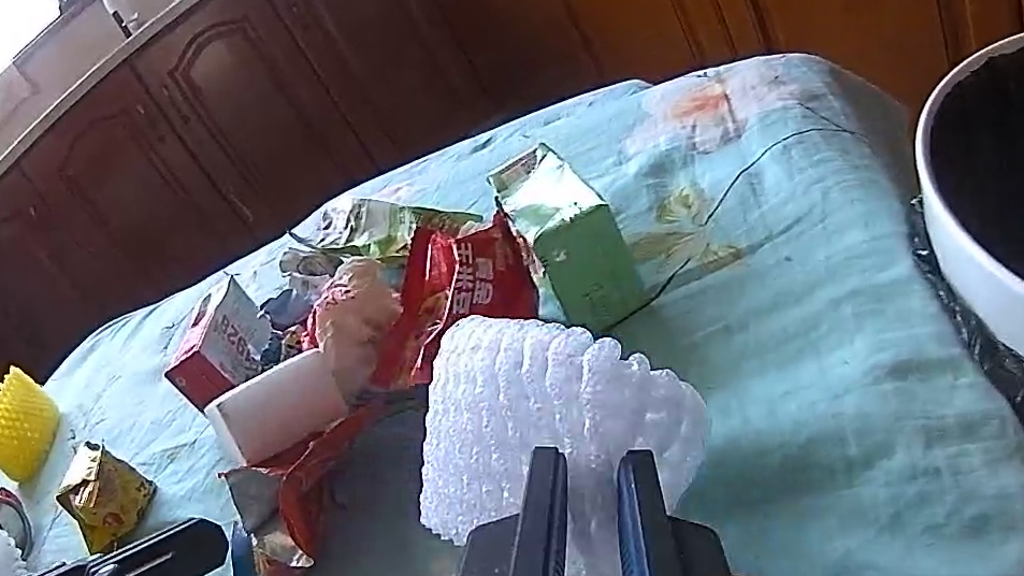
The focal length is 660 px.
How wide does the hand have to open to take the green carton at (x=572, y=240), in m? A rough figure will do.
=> 0.03 metres
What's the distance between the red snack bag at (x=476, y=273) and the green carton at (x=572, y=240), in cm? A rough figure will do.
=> 4 centimetres
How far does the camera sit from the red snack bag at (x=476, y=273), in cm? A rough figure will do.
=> 24 centimetres
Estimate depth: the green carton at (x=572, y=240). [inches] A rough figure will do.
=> 9 inches
